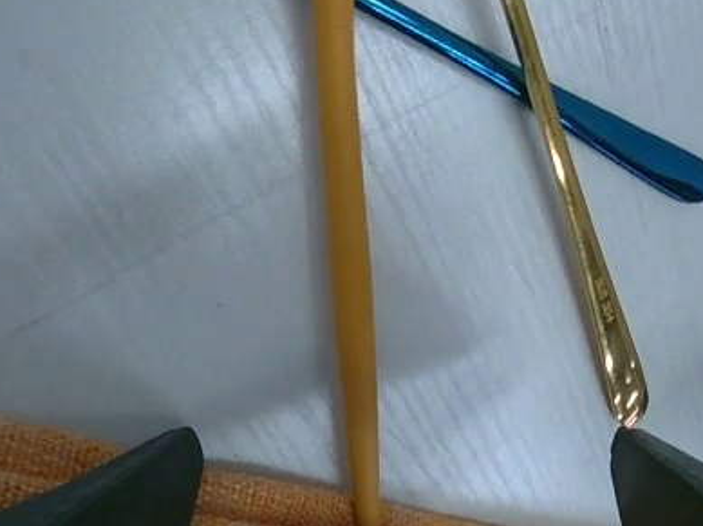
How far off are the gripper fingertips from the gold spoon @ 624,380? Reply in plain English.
Around 7.3 cm to the gold spoon @ 624,380.

